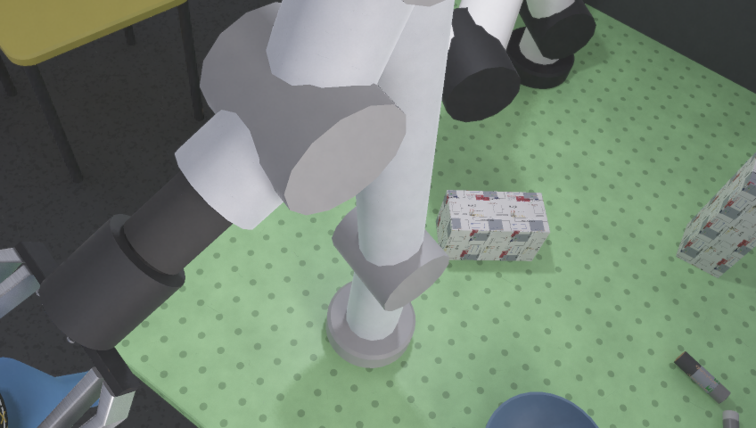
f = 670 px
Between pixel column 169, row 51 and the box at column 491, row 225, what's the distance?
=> 1.573 m
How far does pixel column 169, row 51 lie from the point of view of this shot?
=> 2.103 m
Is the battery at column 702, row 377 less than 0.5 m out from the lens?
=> Nope
